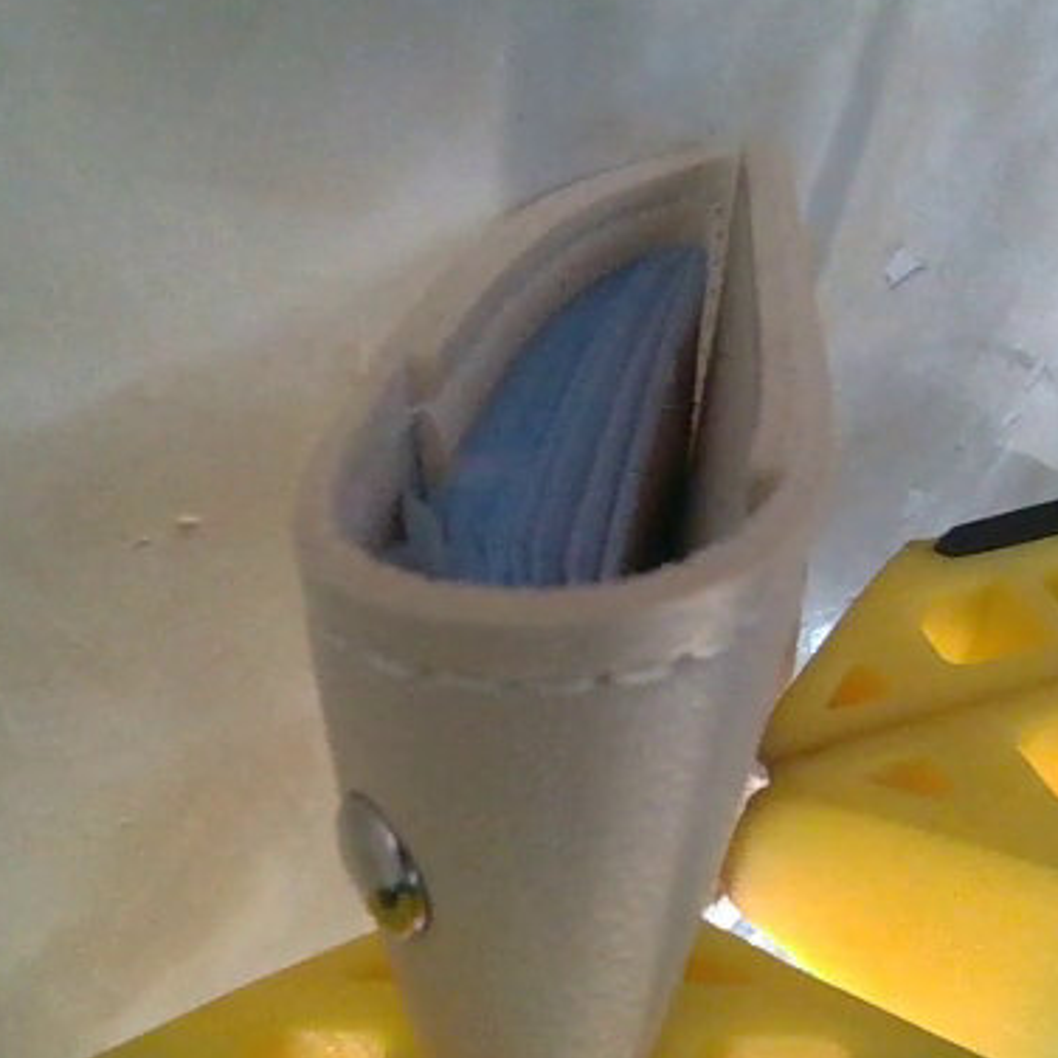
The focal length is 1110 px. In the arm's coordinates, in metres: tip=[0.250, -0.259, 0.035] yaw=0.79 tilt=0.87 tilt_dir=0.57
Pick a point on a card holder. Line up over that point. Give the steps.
Card holder: at (564, 733)
Spot straight below the gripper: (357, 837)
Offset right in the image ≈ -0.020 m, ignoring height (the point only appears right of the landing spot because of the viewpoint)
Offset up in the image ≈ 0.054 m
Image right, in the arm's axes = (cos(yaw), sin(yaw)) = (cos(0.79), sin(0.79)) = (0.704, 0.710)
Image up, in the arm's axes = (-sin(yaw), cos(yaw)) = (-0.710, 0.704)
Move = offset right · image right + offset up · image up = -0.020 · (0.704, 0.710) + 0.054 · (-0.710, 0.704) = (-0.052, 0.024) m
Target = tip + move = (0.250, -0.259) + (-0.052, 0.024) = (0.198, -0.235) m
Distance to move = √((-0.052)² + 0.024²) = 0.057 m
Already lined up (within 0.02 m)? 0.057 ≥ 0.02, so no
